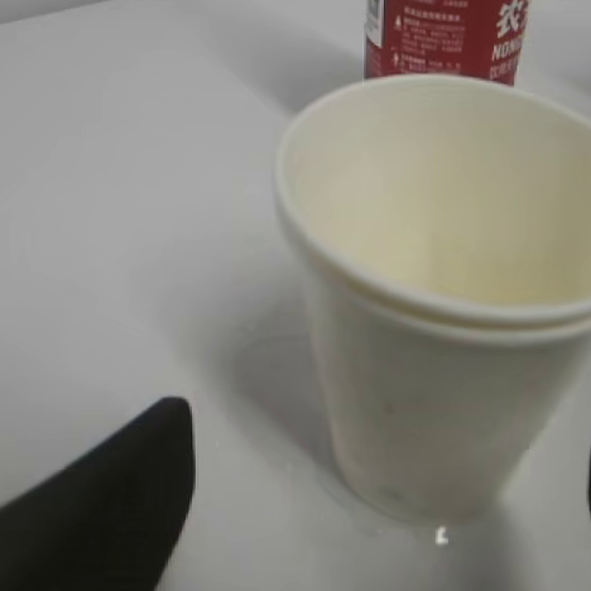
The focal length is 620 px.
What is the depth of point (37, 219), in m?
0.226
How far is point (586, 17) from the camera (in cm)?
41.1
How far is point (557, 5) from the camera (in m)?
0.424
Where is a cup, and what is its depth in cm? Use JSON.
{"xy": [472, 227], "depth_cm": 15.9}
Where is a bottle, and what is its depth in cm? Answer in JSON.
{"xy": [459, 29], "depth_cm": 21.6}
